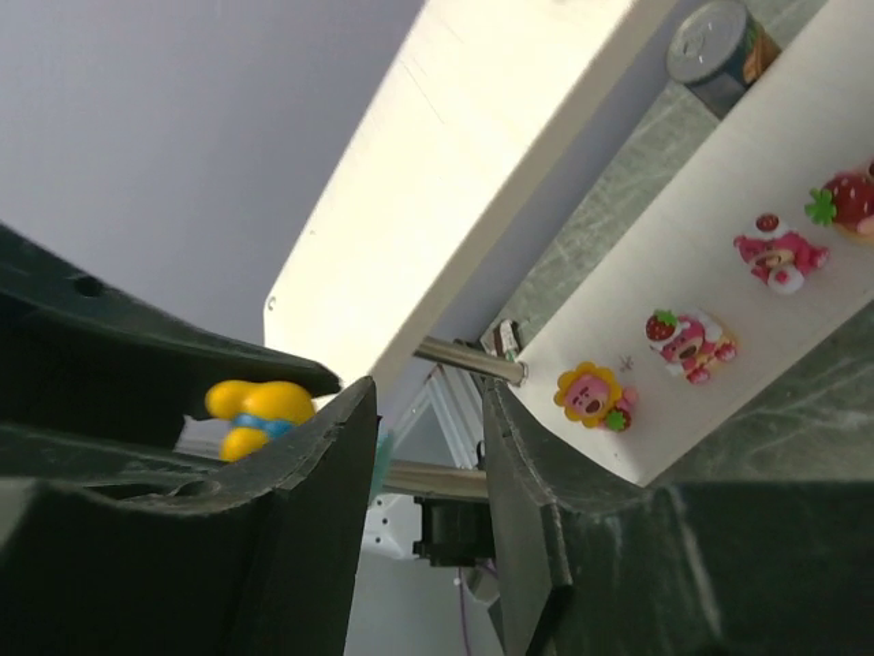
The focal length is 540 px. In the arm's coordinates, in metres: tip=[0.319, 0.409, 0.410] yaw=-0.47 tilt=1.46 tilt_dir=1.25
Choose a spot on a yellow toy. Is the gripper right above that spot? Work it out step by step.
Yellow toy: at (262, 410)
Where the gripper would land: (871, 518)
Gap right in the picture ~ -0.033 m
Gap up in the picture ~ -0.004 m
Picture right, in the arm's axes = (cos(yaw), sin(yaw)) = (cos(-0.47), sin(-0.47)) = (0.892, -0.453)
Picture up, in the arm's axes = (-sin(yaw), cos(yaw)) = (0.453, 0.892)
Move = gap right * picture right + gap up * picture up = -0.033 * (0.892, -0.453) + (-0.004) * (0.453, 0.892) = (-0.031, 0.011) m
New position = tip + move = (0.319, 0.409) + (-0.031, 0.011) = (0.288, 0.420) m
Distance to move = sqrt((-0.031)**2 + 0.011**2) = 0.033 m
Lined up (within 0.02 m)? 0.033 >= 0.02, so no
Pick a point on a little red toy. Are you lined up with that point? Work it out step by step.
Little red toy: at (781, 258)
Where the gripper would land: (871, 518)
Gap right in the picture ~ 0.015 m, ignoring height (the point only appears left of the landing spot because of the viewpoint)
Gap up in the picture ~ 0.162 m
Picture right, in the arm's axes = (cos(yaw), sin(yaw)) = (cos(-0.47), sin(-0.47)) = (0.892, -0.453)
Picture up, in the arm's axes = (-sin(yaw), cos(yaw)) = (0.453, 0.892)
Move = gap right * picture right + gap up * picture up = 0.015 * (0.892, -0.453) + 0.162 * (0.453, 0.892) = (0.087, 0.138) m
New position = tip + move = (0.319, 0.409) + (0.087, 0.138) = (0.406, 0.547) m
Distance to move = sqrt(0.087**2 + 0.138**2) = 0.163 m
Lined up (within 0.02 m)? 0.163 >= 0.02, so no
